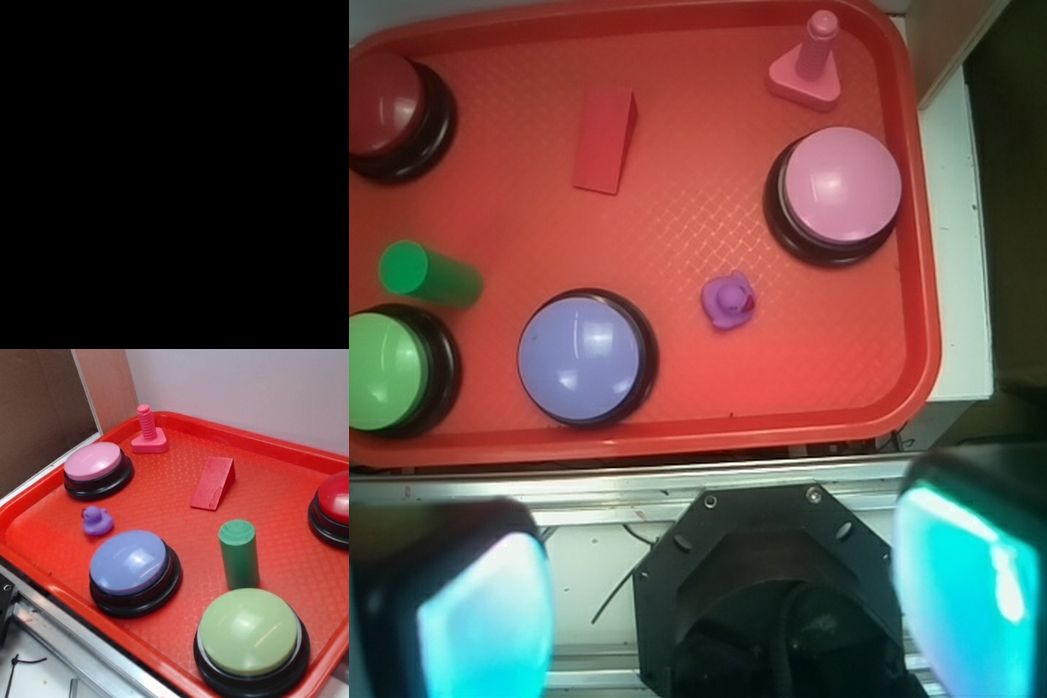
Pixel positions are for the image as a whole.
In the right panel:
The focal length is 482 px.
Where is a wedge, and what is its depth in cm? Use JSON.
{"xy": [605, 138], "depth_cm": 30.7}
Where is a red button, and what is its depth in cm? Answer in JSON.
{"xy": [381, 107], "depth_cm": 28.2}
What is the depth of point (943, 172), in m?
0.33
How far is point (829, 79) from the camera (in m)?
0.31
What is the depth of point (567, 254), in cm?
30.6
